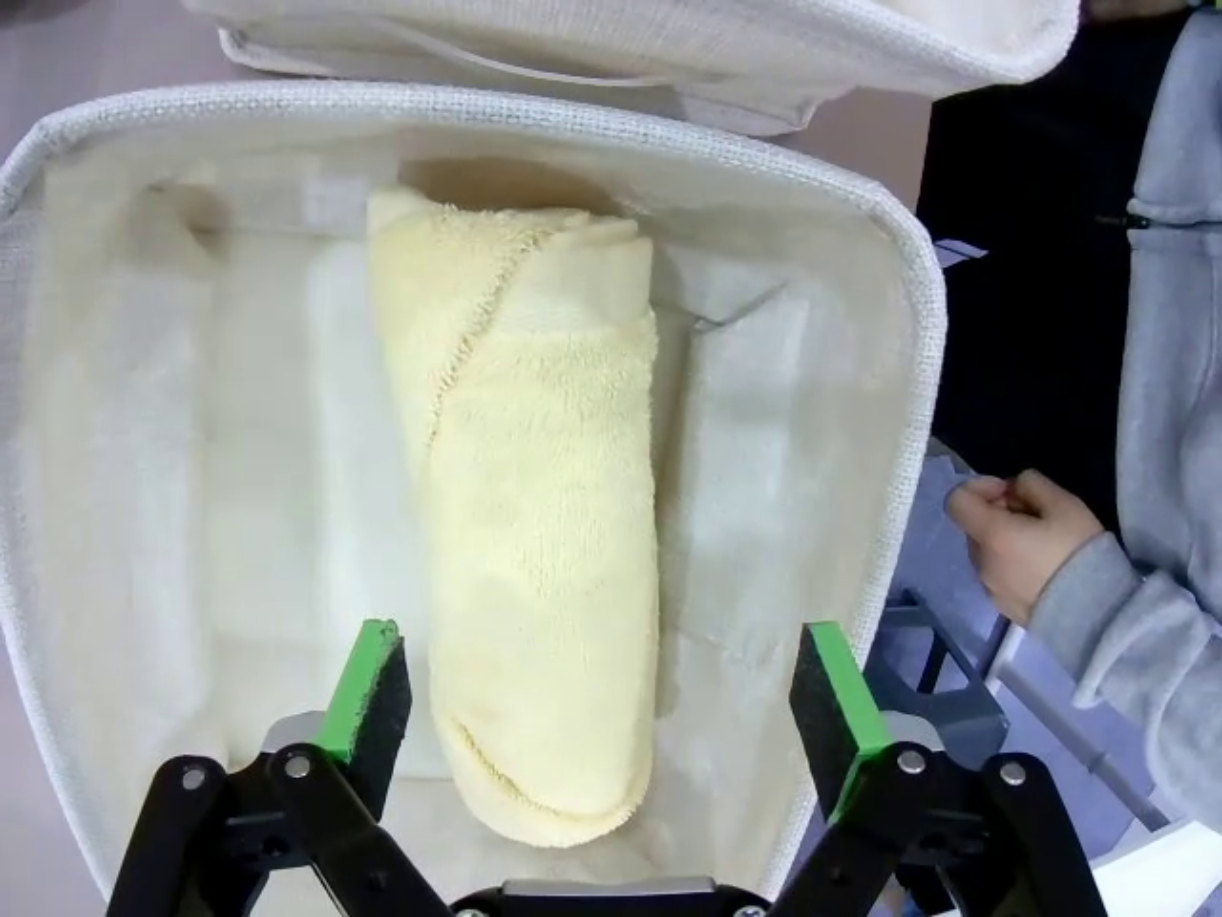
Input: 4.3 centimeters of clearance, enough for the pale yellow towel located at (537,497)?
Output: nope
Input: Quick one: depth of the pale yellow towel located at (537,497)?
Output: Somewhere near 0.183 meters.
